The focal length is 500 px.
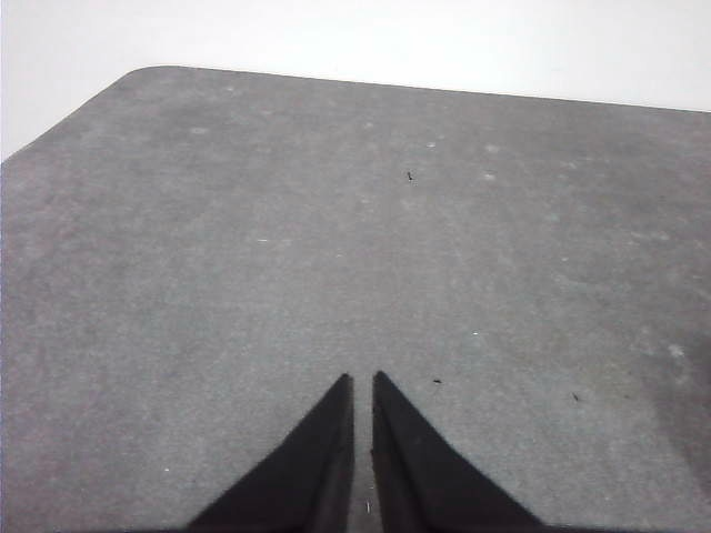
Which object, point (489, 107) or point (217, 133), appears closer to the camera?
point (217, 133)

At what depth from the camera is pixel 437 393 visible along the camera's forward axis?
258mm

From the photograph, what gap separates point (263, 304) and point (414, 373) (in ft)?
0.327

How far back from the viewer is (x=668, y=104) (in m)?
0.709

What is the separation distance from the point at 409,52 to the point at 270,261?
1.467ft

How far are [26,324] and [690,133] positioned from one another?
713mm

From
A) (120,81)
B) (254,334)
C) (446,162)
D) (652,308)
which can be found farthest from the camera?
(120,81)

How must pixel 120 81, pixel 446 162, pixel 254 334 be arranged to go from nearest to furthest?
1. pixel 254 334
2. pixel 446 162
3. pixel 120 81

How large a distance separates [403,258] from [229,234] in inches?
4.93

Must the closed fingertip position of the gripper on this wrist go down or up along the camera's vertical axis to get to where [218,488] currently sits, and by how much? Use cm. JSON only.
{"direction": "down", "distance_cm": 6.1}

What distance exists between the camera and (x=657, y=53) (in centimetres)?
66.8

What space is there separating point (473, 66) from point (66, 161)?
50.3cm

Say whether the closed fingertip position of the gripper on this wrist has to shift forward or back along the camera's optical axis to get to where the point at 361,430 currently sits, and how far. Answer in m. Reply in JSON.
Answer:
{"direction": "forward", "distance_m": 0.113}

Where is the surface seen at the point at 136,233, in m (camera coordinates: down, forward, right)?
(-0.023, 0.352, -0.158)

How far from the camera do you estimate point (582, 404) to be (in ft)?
0.855

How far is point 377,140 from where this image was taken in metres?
0.529

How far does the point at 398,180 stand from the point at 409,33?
0.980ft

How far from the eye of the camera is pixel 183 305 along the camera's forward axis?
0.296 meters

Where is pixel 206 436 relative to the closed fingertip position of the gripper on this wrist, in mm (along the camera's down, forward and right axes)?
(47, 104, -72)

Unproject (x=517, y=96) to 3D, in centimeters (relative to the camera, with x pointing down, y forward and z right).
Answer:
(-23.4, 69.3, 21.0)

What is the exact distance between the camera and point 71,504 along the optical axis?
198mm

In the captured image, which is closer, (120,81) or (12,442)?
(12,442)

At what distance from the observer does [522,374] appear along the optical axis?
0.274 meters

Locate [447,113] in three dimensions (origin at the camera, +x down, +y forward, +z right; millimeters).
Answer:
(-187, 615, 101)

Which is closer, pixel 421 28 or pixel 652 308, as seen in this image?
pixel 652 308

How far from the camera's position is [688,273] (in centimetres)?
37.0

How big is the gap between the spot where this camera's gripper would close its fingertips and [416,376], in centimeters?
14.8
